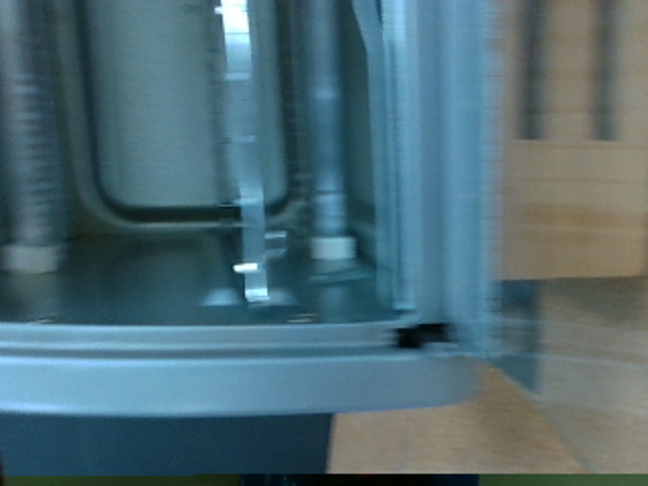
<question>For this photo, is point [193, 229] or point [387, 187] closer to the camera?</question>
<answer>Point [387, 187]</answer>
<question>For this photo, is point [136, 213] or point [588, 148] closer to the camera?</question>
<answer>Point [588, 148]</answer>
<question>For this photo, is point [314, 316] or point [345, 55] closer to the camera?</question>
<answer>Point [314, 316]</answer>
